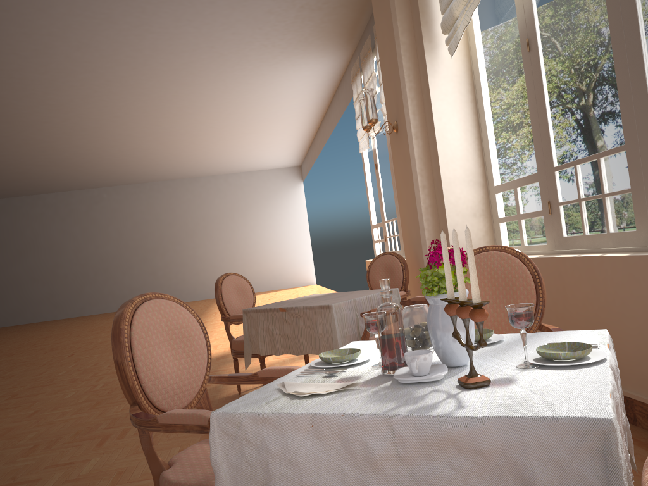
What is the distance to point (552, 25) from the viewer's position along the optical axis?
10.3ft

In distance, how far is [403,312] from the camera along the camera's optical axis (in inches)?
56.3

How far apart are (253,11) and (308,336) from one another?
15.8ft

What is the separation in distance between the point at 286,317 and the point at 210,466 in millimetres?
2004

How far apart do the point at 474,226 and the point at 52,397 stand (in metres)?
4.02

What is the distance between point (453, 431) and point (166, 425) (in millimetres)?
825

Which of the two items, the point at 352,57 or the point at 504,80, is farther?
the point at 352,57

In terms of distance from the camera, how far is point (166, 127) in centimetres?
1163

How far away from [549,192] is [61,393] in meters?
4.57

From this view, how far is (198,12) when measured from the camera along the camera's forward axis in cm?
664

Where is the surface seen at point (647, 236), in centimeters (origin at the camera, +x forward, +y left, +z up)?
(259, -150, 6)

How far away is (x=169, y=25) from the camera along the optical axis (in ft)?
22.6

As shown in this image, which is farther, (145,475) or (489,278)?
(145,475)

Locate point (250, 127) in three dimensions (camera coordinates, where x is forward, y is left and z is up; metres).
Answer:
(12.58, 1.64, 2.74)

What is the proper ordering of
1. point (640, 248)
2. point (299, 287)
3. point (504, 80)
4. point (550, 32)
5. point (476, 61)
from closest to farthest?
point (640, 248)
point (550, 32)
point (504, 80)
point (476, 61)
point (299, 287)

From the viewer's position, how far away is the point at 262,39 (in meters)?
7.68

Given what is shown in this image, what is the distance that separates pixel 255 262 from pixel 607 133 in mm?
16167

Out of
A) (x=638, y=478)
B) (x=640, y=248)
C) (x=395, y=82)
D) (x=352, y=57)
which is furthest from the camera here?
(x=352, y=57)

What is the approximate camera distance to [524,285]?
2.10 m

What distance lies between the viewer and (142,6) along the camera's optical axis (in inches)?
248

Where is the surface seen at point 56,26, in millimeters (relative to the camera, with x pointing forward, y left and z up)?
(6526, 3109, 2593)

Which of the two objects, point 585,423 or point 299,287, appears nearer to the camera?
point 585,423

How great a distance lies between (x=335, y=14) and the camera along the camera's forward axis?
7191mm
